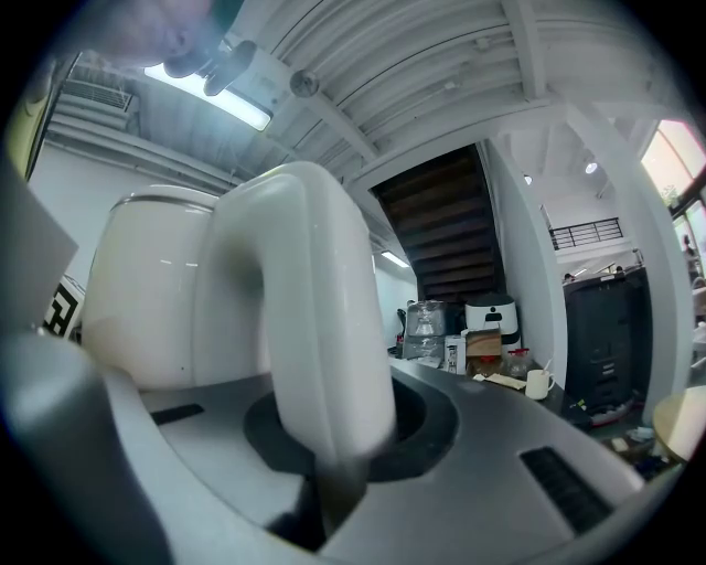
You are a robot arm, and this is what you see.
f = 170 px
(1) Report the point-to-point distance between the point at [435, 213] and the point at [400, 349]. (Unit: cm)
Solution: Approx. 266 cm
(2) What's the range from the camera to the point at [501, 251]? (Unit: cm)
Solution: Approx. 201 cm
(3) Is the distance from the camera to the point at [408, 331] smaller than the distance from the camera to the point at [450, 286]? True or false?
Solution: True
(4) Is the point at [435, 213] nearer than 100 cm to the camera or not? True or false?
Solution: False
(5) So how far away from us is the point at [400, 349] in this picture? (Unit: cm)
Solution: Approx. 327 cm
(6) Less than 83 cm between the lens and the point at [305, 128]? True or false?
Solution: False
(7) What's the distance from my viewpoint to the point at [407, 254]? (Unit: cm)
Solution: Approx. 255 cm
